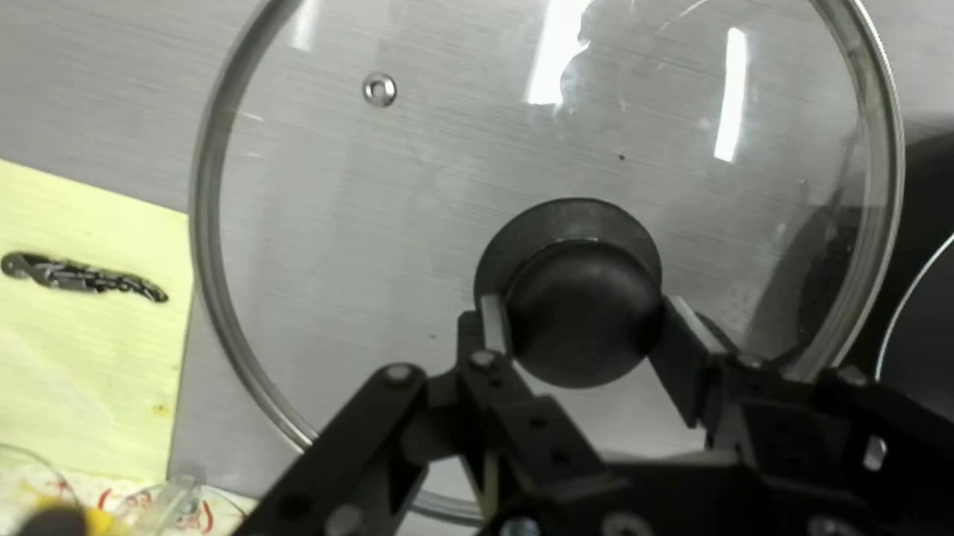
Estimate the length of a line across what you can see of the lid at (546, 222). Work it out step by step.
Physical size ≈ 25.1 cm
Edge pixels: (192, 222), (895, 222)
Size in pixels = 895 - 192 = 703 px
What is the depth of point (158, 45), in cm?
37.1
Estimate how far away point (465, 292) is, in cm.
41.1
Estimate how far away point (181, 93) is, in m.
0.38
